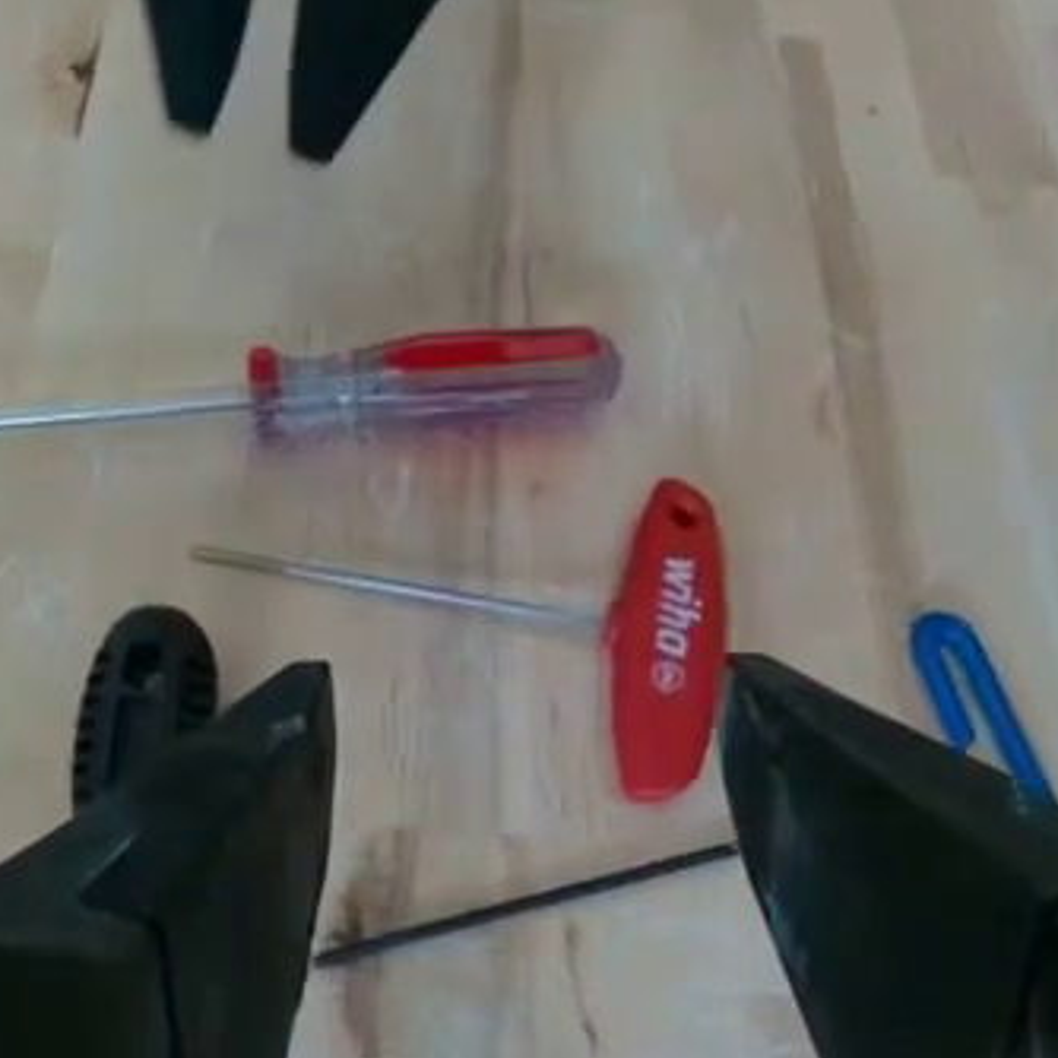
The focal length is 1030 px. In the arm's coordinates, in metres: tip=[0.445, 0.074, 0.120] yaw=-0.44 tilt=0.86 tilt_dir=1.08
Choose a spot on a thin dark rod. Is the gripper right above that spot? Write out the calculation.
Thin dark rod: pixel (514, 907)
Where the gripper would land: (446, 897)
Offset right in the picture ≈ 0.015 m
Offset up in the picture ≈ -0.002 m
Picture right, in the arm's axes = (cos(yaw), sin(yaw)) = (cos(-0.44), sin(-0.44)) = (0.905, -0.426)
Picture up, in the arm's axes = (-sin(yaw), cos(yaw)) = (0.426, 0.905)
Move = offset right × picture right + offset up × picture up = 0.015 × (0.905, -0.426) + (-0.002) × (0.426, 0.905) = (0.013, -0.008) m
New position = tip + move = (0.445, 0.074) + (0.013, -0.008) = (0.458, 0.066) m
Length of the move = √(0.013² + (-0.008)²) = 0.015 m
Lined up (within 0.02 m)? 0.015 < 0.02, so yes
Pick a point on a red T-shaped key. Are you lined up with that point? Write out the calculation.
Red T-shaped key: pixel (663, 641)
Where the gripper would land: (446, 897)
Offset right in the picture ≈ 0.048 m
Offset up in the picture ≈ 0.053 m
Picture right, in the arm's axes = (cos(yaw), sin(yaw)) = (cos(-0.44), sin(-0.44)) = (0.905, -0.426)
Picture up, in the arm's axes = (-sin(yaw), cos(yaw)) = (0.426, 0.905)
Move = offset right × picture right + offset up × picture up = 0.048 × (0.905, -0.426) + 0.053 × (0.426, 0.905) = (0.066, 0.028) m
New position = tip + move = (0.445, 0.074) + (0.066, 0.028) = (0.511, 0.102) m
Length of the move = √(0.066² + 0.028²) = 0.072 m
Lined up (within 0.02 m)? 0.072 ≥ 0.02, so no
